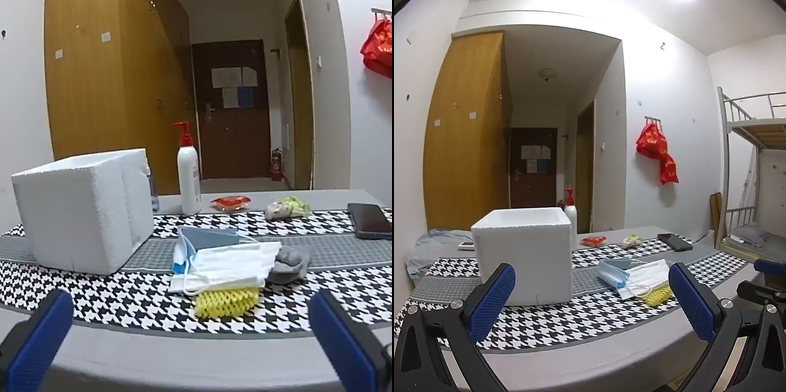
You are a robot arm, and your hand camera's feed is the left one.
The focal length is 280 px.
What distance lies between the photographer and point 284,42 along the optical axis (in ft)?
9.221

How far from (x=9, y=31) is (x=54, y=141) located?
2.722ft

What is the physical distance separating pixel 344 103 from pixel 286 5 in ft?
5.866

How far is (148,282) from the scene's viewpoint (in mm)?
367

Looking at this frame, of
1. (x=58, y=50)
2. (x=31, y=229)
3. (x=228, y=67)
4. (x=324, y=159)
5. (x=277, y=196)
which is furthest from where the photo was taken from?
(x=228, y=67)

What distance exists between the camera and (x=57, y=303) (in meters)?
0.090

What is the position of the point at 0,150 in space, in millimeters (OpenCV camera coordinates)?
(-1058, -263, 1243)

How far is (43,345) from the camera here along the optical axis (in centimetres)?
7.4

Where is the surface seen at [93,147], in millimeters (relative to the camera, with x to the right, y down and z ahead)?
(-649, -311, 1687)

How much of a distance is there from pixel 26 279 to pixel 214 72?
3.966 m

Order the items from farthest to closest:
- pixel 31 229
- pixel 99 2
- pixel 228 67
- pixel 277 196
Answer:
pixel 228 67, pixel 99 2, pixel 277 196, pixel 31 229

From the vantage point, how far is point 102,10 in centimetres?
141.6

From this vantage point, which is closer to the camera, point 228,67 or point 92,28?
point 92,28

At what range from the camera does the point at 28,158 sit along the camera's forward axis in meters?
1.482

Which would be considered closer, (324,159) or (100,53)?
(100,53)

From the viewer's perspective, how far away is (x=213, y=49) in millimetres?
3702

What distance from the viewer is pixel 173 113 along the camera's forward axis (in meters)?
2.727

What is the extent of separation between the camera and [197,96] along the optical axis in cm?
393.9

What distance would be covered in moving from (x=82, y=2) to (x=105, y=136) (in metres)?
0.953

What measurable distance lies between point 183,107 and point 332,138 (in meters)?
1.946

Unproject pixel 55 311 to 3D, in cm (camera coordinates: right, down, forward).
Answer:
(-5.1, 4.2, 8.7)

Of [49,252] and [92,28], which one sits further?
[92,28]

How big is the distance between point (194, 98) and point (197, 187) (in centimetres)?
358.1
